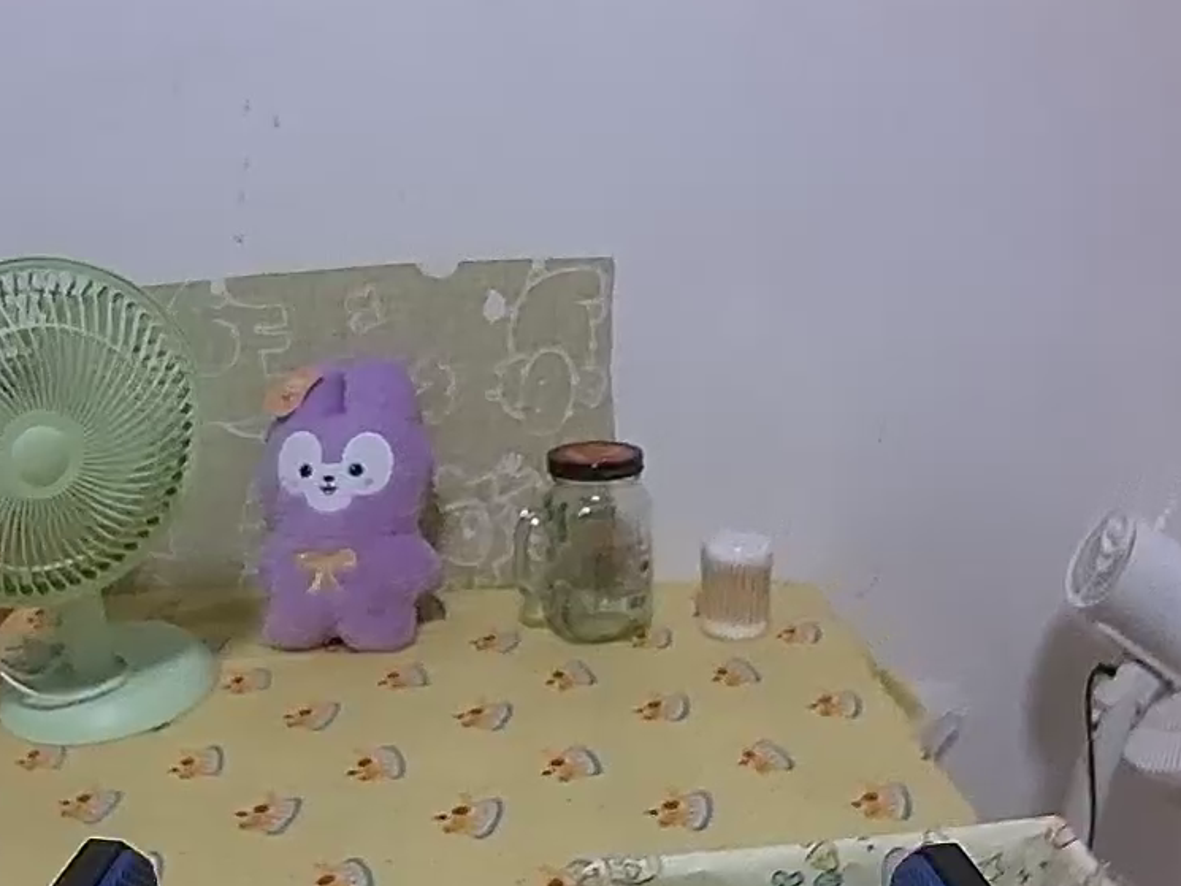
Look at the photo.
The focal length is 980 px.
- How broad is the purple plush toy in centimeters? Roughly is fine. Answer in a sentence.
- The purple plush toy measures 12 centimetres across.
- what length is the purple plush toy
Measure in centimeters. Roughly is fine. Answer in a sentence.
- In real life, the purple plush toy is about 22 centimetres long.
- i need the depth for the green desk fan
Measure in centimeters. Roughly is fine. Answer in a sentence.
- From the lens, the green desk fan is about 50 centimetres away.
